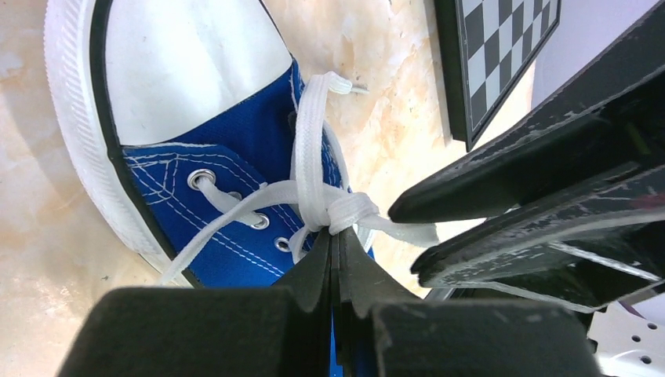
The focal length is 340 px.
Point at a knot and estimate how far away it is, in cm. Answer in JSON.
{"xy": [354, 206], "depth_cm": 12.8}
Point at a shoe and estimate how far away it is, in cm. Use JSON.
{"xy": [216, 178], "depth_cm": 12.0}
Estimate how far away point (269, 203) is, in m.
0.127
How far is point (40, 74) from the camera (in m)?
0.108
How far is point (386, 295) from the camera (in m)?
0.077
